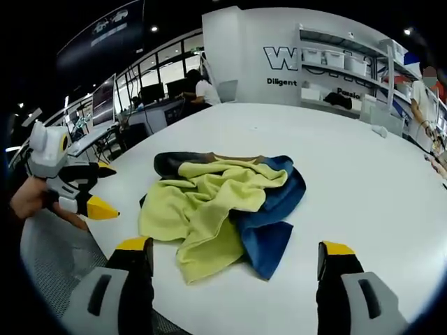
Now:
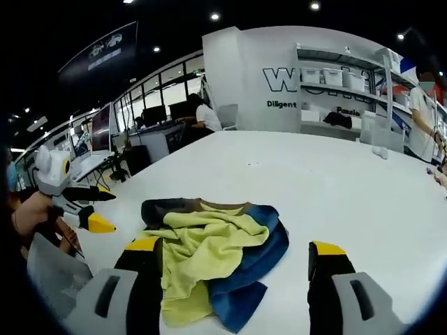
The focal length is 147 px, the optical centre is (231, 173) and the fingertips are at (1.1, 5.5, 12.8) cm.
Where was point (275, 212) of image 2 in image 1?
[290, 160]
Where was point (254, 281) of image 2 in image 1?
[279, 221]
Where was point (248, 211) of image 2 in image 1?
[262, 161]
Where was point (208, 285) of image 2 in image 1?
[236, 222]
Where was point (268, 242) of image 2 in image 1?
[287, 185]
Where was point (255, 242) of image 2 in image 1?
[275, 184]
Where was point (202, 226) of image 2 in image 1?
[220, 173]
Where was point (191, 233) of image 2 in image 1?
[210, 177]
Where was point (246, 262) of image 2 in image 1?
[269, 202]
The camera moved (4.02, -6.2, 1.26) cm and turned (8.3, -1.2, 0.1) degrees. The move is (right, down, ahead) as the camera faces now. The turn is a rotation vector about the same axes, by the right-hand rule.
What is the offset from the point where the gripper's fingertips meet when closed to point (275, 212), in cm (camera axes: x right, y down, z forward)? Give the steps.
Match in image 1: (290, 160)
Lens distortion: too large to triangulate
Depth ≈ 27.2 cm
Right of the camera ≈ 8.8 cm
Down from the camera ≈ 7.6 cm
Offset = (right, down, depth) − fingertips = (8.8, 7.6, 27.2) − (1.1, 5.5, 12.8) = (7.7, 2.1, 14.4) cm
Is that point where the fingertips would close? no
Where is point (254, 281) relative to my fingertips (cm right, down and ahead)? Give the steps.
Match in image 1: (279, 221)
Lens distortion: too large to triangulate
Depth ≈ 17.2 cm
Right of the camera ≈ 3.5 cm
Down from the camera ≈ 15.8 cm
Offset = (right, down, depth) − fingertips = (3.5, 15.8, 17.2) − (1.1, 5.5, 12.8) = (2.4, 10.3, 4.4) cm
Is that point where the fingertips would close? no
